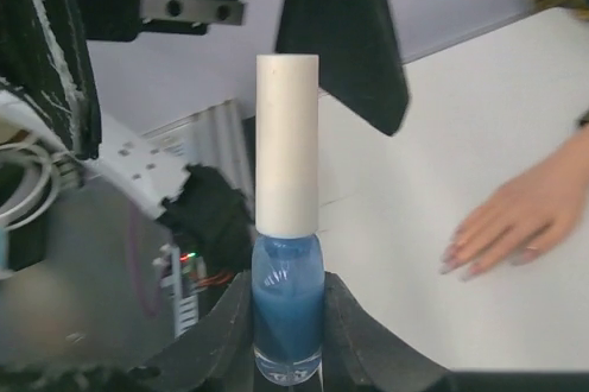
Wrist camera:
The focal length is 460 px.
Can u tell how long the white cap is
Answer in mm.
=> 45 mm
Can you measure the white cap at (x=286, y=200) to the small blue bottle at (x=286, y=260) in mm?
=> 17 mm
From this photo, how wide is the small blue bottle at (x=286, y=260) in mm?
=> 17 mm
How much distance separates the camera from the white cap in mm?
=> 120 mm
the white cap how wide
Answer in mm.
=> 15 mm
depth from camera for the small blue bottle at (x=286, y=260)
Answer in mm.
=> 125 mm
